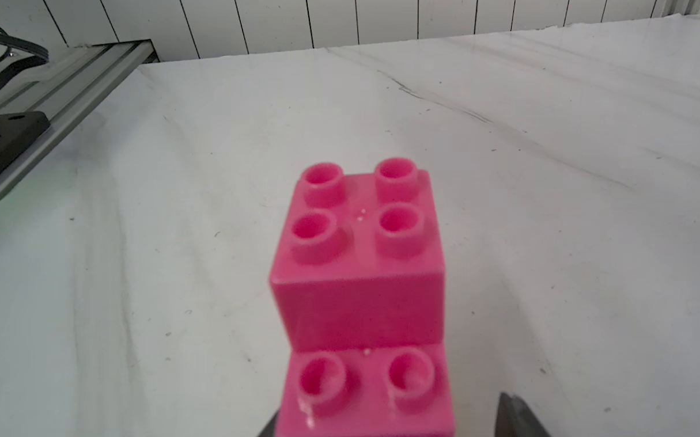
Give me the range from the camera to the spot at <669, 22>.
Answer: Its depth is about 16.9 in.
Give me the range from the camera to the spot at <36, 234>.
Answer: Its depth is about 8.9 in.
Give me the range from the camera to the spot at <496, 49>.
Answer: Its depth is about 15.6 in.
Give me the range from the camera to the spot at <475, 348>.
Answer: Its depth is about 5.6 in.
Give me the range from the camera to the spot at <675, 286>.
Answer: Its depth is about 5.8 in.
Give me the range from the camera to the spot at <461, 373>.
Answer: Its depth is about 5.3 in.
